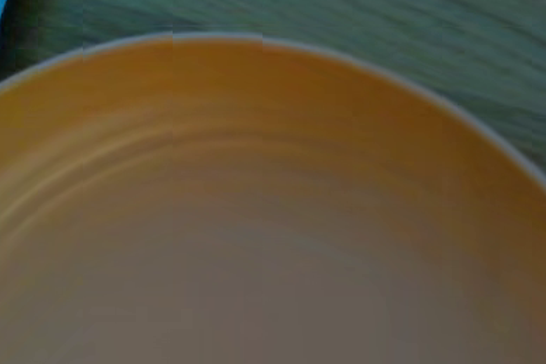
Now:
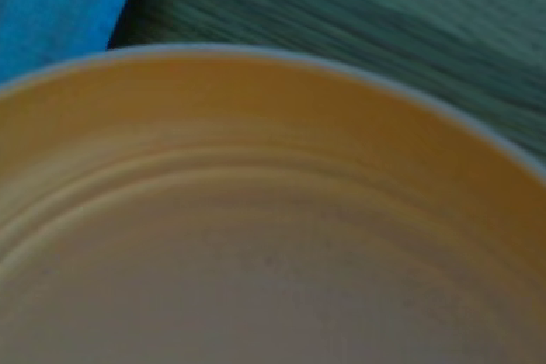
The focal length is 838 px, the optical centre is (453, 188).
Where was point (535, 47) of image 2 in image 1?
[341, 48]
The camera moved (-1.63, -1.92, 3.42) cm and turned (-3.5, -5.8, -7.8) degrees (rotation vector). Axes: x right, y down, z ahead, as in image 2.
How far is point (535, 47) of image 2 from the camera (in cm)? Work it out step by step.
Same point in image 1: (341, 48)
Lens distortion: small
With the camera's turn undone = (341, 48) rotated by (3.5, 5.8, 7.8) degrees = (449, -12)
Disparity in x = 449 − 535 = -86 px
Pixels from centre = 449 − 453 = -4 px
Depth = (focal length × move right − pixels from centre × move ahead) ÷ disparity = (838 × (-1.63) − (-4) × 3.42) ÷ (-86) = (-1365.94 − (-13.68)) ÷ (-86) = -1352.26 ÷ (-86) = 15.7 cm
